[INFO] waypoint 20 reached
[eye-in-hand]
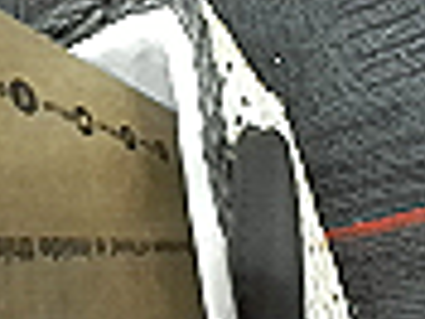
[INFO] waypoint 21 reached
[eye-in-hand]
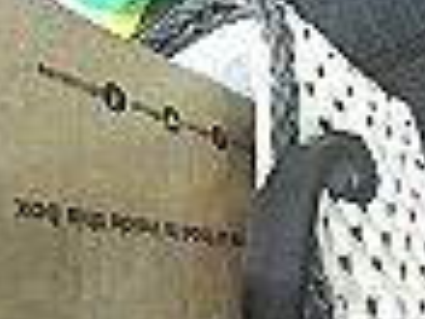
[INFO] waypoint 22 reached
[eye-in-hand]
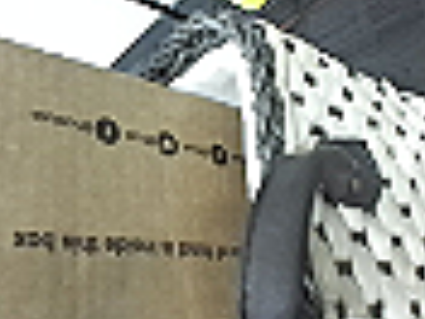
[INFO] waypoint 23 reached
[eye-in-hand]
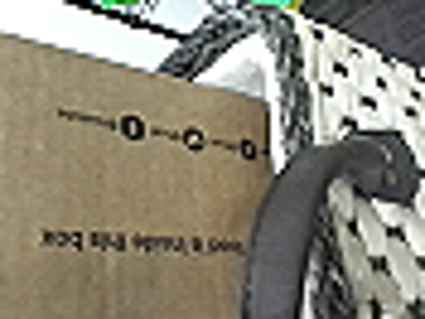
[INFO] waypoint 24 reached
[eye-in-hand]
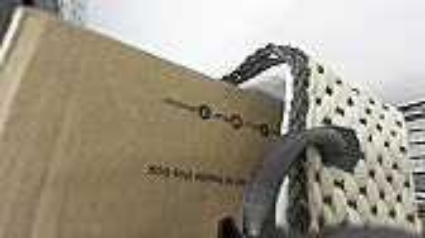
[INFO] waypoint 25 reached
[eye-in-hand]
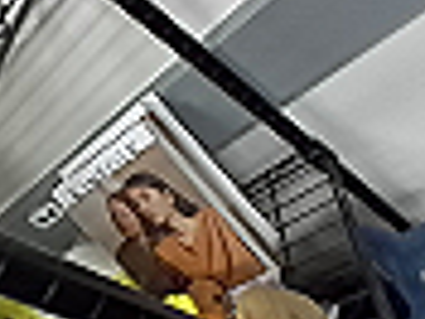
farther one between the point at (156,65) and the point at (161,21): The point at (156,65)
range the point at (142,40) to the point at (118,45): 3.1 centimetres
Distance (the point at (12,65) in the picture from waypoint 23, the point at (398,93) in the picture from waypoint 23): 24.6 centimetres
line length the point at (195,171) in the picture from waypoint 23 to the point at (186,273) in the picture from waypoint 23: 5.7 centimetres
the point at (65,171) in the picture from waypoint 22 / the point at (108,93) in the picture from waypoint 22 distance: 5.1 centimetres
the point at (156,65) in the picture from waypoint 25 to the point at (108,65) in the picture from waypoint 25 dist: 6.2 centimetres
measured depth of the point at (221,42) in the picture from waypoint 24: 64.7 centimetres
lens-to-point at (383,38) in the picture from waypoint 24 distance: 40.3 centimetres
